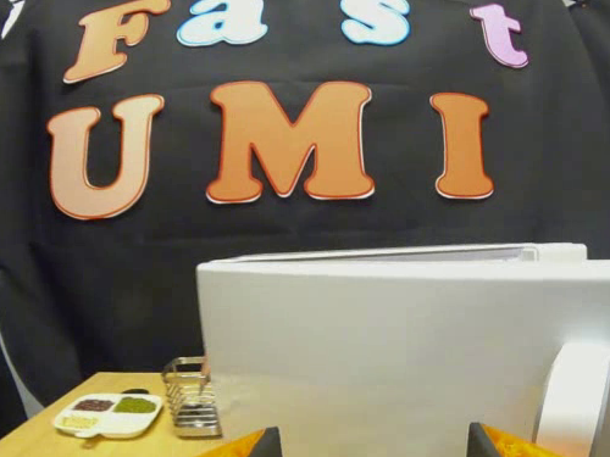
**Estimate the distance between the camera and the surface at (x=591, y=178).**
around 848 mm

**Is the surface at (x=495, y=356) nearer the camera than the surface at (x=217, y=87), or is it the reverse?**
the surface at (x=495, y=356)

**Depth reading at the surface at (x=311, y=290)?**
around 234 mm

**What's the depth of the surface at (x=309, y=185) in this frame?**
around 859 mm

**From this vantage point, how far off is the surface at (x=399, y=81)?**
around 882 mm

